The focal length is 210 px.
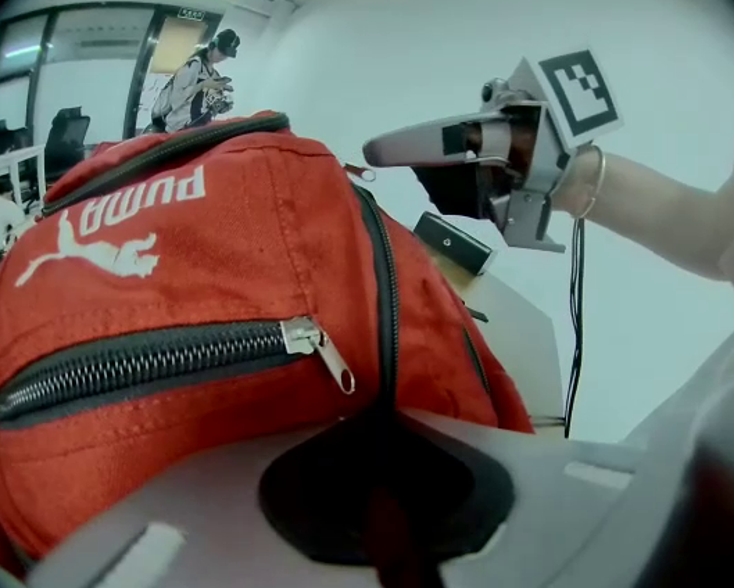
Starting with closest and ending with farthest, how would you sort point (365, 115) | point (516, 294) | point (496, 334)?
point (496, 334) < point (516, 294) < point (365, 115)

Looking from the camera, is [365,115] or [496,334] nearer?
[496,334]

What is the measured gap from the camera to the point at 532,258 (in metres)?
0.63

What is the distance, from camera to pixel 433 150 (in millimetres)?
130

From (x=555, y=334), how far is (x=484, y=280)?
1.192 feet

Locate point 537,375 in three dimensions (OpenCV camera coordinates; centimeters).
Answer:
(39.6, 18.3, 38.2)

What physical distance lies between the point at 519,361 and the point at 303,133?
6.290 feet

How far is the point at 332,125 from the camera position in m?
1.17

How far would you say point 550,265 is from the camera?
591mm

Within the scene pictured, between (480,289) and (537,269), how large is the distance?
29.7cm

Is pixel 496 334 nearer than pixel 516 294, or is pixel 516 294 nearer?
pixel 496 334

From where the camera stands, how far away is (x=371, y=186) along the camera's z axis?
41.80 inches

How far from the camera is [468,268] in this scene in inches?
23.56

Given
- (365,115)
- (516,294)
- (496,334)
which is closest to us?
(496,334)

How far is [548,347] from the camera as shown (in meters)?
0.48

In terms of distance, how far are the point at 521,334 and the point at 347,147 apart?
128.6cm

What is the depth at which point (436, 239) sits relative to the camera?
0.63 m

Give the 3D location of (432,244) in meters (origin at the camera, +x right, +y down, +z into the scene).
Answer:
(0.206, -0.158, 0.642)

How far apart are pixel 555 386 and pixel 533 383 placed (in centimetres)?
10.2

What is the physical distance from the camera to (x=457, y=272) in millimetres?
565

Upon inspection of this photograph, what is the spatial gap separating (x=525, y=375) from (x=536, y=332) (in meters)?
0.23

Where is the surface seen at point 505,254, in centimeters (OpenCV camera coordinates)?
(51.7, -15.4, 69.5)
